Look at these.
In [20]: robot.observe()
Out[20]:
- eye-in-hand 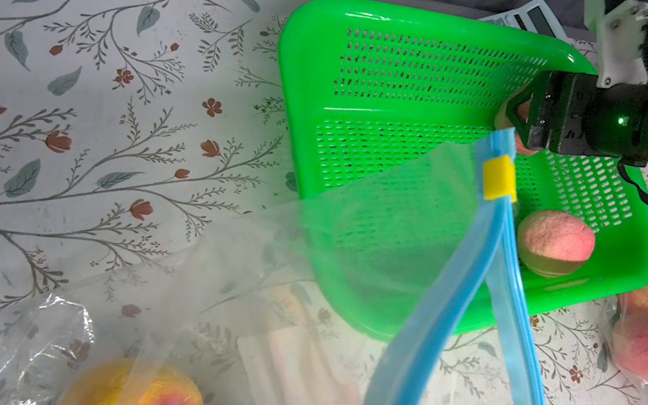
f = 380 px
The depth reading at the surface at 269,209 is 0.34 m.
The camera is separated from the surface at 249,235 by 0.32 m.
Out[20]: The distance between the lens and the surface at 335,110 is 0.40 m.
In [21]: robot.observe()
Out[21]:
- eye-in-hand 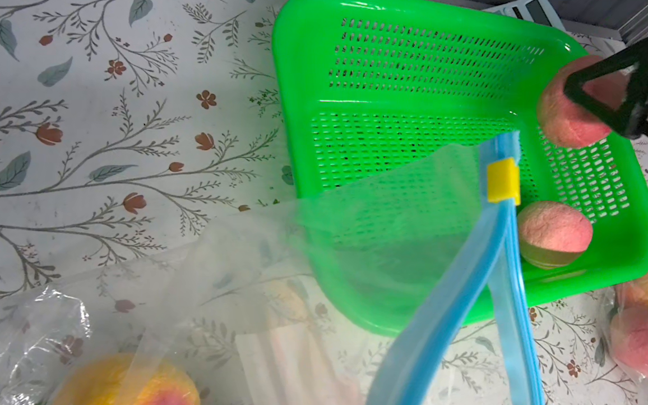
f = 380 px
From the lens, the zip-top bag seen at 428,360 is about 0.07 m away.
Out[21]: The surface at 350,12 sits 0.32 m from the camera.
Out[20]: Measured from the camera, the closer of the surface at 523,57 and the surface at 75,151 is the surface at 75,151.
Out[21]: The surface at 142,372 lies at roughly 0.24 m from the camera.
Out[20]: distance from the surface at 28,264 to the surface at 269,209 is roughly 0.17 m
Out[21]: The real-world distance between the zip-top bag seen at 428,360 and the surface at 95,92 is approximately 0.35 m.
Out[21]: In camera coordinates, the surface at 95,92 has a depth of 0.34 m.
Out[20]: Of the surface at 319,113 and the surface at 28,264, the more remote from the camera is the surface at 319,113.
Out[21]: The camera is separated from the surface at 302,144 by 0.26 m.
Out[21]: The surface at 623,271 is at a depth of 0.32 m.
